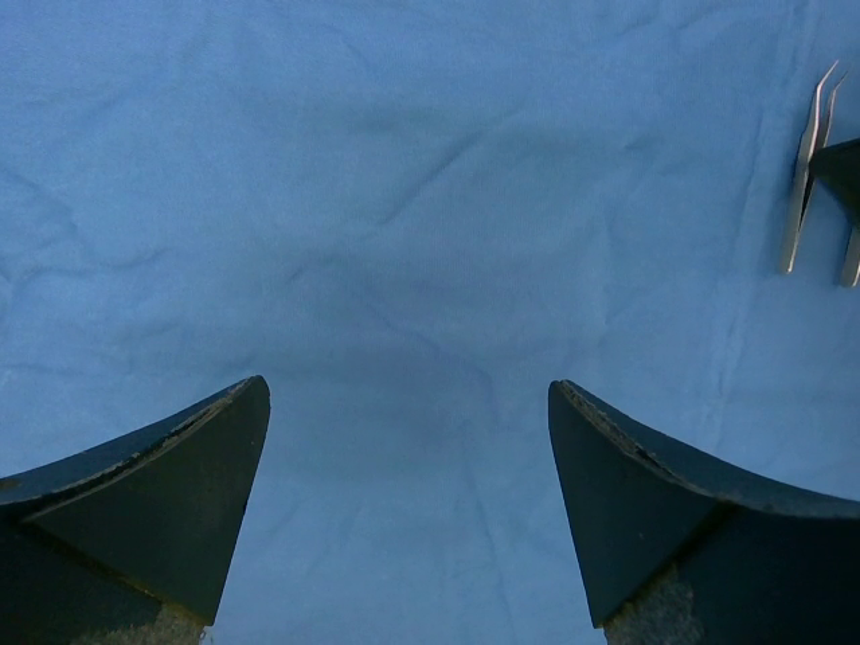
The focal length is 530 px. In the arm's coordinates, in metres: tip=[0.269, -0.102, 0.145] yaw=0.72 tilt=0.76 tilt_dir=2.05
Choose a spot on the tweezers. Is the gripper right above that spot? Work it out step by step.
Tweezers: at (816, 133)
Going straight down, the gripper lands at: (366, 324)
Error right in the image ≈ 0.262 m
Error up in the image ≈ 0.106 m
Image right, in the arm's axes = (cos(yaw), sin(yaw)) = (cos(0.72), sin(0.72)) = (0.752, 0.659)
Image up, in the arm's axes = (-sin(yaw), cos(yaw)) = (-0.659, 0.752)
Move = error right · image right + error up · image up = 0.262 · (0.752, 0.659) + 0.106 · (-0.659, 0.752) = (0.127, 0.252) m
Goal = tip + move = (0.269, -0.102) + (0.127, 0.252) = (0.396, 0.150) m
Distance to move = √(0.127² + 0.252²) = 0.282 m
Lined up (within 0.02 m)? 0.282 ≥ 0.02, so no
